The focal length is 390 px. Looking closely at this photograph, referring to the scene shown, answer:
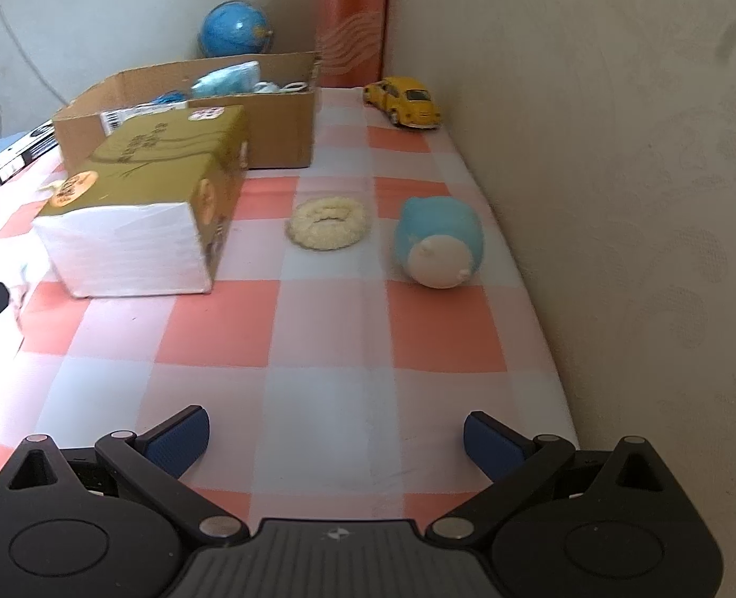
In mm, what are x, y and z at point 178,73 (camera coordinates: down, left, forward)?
(-241, 192, 330)

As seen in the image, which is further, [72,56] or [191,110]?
[72,56]

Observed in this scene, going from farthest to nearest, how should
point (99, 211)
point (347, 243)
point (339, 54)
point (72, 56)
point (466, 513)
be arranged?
point (72, 56) → point (339, 54) → point (347, 243) → point (99, 211) → point (466, 513)

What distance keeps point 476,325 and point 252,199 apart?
171mm

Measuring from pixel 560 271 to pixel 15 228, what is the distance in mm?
411

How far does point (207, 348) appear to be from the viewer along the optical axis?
0.565ft

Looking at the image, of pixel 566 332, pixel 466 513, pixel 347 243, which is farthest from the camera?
pixel 347 243

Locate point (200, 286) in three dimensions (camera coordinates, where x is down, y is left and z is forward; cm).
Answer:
(-0.7, 8.5, 19.0)

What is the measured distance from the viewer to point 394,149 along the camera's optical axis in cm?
33.2

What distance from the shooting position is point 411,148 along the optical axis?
337 millimetres

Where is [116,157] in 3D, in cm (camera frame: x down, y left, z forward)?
(-8.4, 14.1, 18.2)

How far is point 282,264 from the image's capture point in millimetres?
215

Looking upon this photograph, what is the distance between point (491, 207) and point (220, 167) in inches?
7.57

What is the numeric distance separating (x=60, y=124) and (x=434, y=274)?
0.316 meters

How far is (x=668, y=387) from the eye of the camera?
11.4 cm

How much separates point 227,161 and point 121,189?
6.9 centimetres

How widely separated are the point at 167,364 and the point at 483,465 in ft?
0.461

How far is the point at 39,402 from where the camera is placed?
13.8cm

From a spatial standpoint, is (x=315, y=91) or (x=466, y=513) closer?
(x=466, y=513)

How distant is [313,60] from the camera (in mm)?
338

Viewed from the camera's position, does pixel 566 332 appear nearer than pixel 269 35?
Yes

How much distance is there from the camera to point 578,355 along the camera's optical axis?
17.4 centimetres

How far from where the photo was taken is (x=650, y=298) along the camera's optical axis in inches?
5.08
